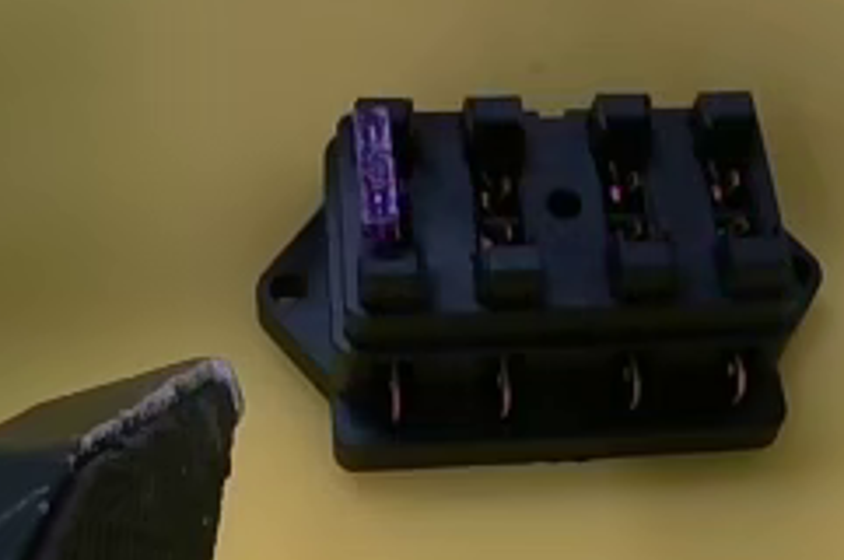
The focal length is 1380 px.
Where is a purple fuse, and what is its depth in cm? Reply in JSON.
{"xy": [376, 124], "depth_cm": 18.8}
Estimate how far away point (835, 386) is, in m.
0.20
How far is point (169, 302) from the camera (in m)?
0.21
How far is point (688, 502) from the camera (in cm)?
19.4
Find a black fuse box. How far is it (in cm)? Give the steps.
Position in the image: (516, 281)
Opposite edges: (535, 115), (546, 461)
Size in pixels = √((546 - 535)² + (461 - 115)²) = 346 px
Actual size ≈ 4.9 cm
Depth = focal length × actual size / size in pixels = 1380 × 4.9 / 346 = 19.5 cm
